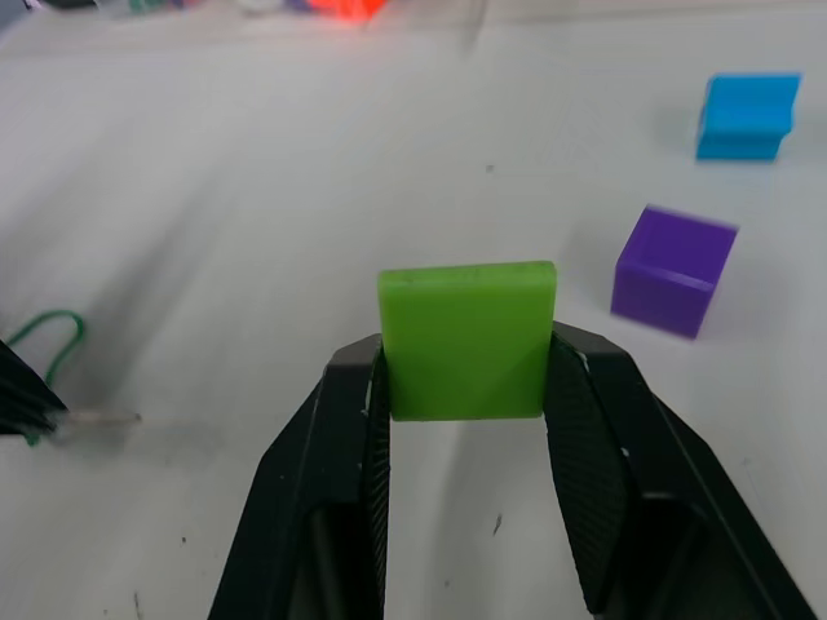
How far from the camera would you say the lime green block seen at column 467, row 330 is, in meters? about 0.085 meters
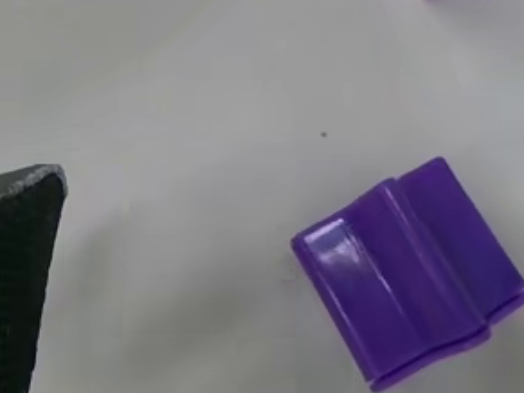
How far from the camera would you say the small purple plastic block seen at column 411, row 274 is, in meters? about 0.120 meters
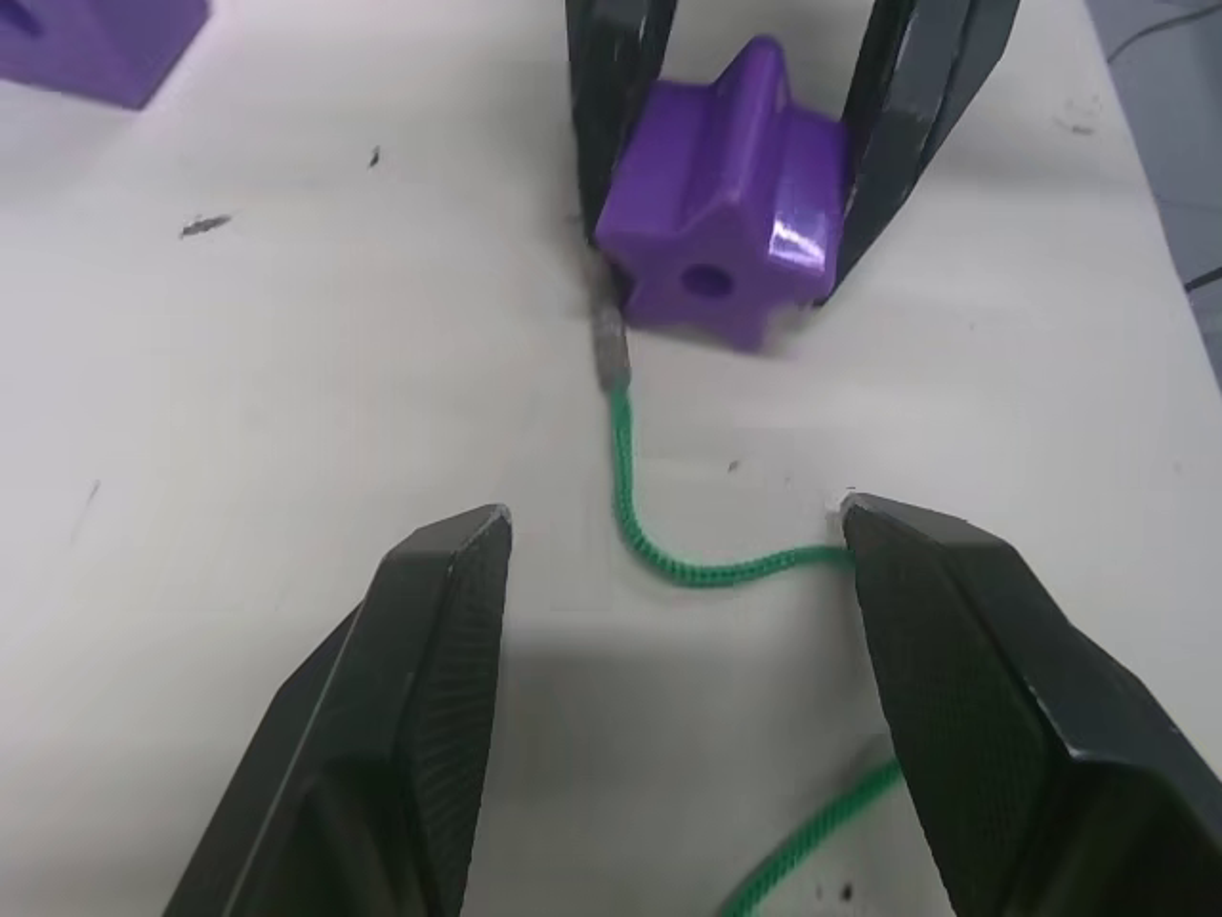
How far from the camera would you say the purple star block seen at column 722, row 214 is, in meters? about 0.095 meters
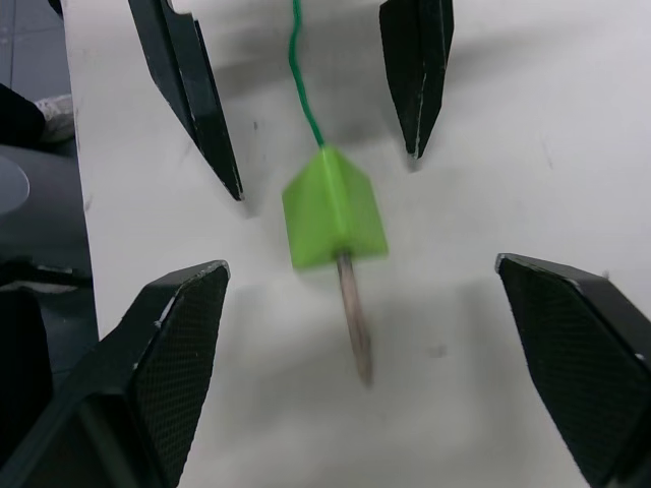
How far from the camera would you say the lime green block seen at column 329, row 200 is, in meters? about 0.114 meters
